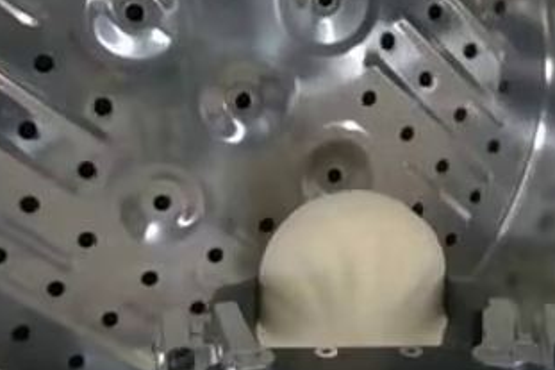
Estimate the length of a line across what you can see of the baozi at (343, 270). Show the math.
True size: about 7.1 cm
Edges: (260, 272), (445, 268)
Apparent size = sqrt((445 - 260)^2 + (272 - 268)^2) = 185 px
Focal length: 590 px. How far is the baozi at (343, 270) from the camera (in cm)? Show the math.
Depth = focal length * true size / apparent size = 590 * 7.1 / 185 = 22.6 cm
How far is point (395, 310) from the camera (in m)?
0.222
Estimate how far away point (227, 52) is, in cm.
22.5
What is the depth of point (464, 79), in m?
0.260
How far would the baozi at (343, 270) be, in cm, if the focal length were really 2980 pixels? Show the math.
Depth = focal length * true size / apparent size = 2980 * 7.1 / 185 = 114.4 cm
